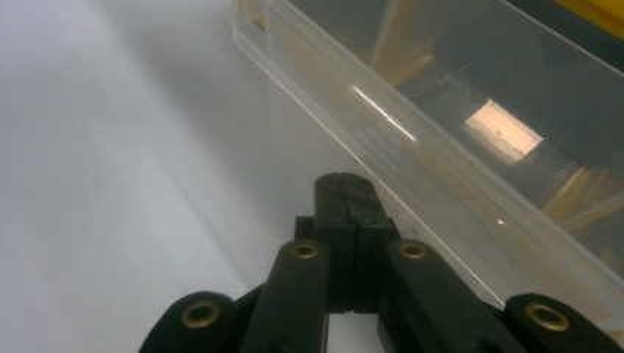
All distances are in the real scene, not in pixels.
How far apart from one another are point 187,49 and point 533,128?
23.9 cm

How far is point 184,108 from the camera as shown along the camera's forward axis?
0.19 m

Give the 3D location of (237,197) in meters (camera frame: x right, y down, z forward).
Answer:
(-0.039, 0.011, 0.168)

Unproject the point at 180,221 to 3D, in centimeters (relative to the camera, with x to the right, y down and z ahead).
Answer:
(-6.5, 2.2, 15.8)

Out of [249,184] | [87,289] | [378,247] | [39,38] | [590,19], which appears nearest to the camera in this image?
[378,247]

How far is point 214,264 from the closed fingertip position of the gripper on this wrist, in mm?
74

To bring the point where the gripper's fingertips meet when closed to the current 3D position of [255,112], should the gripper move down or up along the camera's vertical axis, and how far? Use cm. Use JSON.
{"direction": "up", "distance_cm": 4.6}

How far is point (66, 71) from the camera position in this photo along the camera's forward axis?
0.647 feet

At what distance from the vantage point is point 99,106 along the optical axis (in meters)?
0.19

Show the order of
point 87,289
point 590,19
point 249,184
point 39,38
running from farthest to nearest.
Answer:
point 39,38 > point 249,184 > point 87,289 > point 590,19

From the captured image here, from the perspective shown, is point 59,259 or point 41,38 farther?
point 41,38

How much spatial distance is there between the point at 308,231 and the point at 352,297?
1.9 cm

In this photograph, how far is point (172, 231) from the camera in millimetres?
155

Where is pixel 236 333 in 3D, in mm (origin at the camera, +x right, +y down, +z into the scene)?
(-13, 28, 57)

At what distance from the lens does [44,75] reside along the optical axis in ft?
0.64

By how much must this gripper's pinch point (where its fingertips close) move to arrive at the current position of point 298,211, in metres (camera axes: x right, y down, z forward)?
(-0.016, 0.012, 0.056)

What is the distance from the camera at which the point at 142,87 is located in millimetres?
198

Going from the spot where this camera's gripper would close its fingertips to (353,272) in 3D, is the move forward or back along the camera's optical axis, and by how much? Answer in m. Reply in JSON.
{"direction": "back", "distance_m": 0.036}

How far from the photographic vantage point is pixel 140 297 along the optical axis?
0.454 feet

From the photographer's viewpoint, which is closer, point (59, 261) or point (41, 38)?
point (59, 261)

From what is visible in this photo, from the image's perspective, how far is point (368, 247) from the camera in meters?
0.08

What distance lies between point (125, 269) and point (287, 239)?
75 millimetres

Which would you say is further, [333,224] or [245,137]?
[245,137]

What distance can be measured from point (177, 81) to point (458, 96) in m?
0.19

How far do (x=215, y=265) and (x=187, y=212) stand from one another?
0.03 metres

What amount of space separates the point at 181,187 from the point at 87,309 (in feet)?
0.22

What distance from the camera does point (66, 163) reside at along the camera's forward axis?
0.546 ft
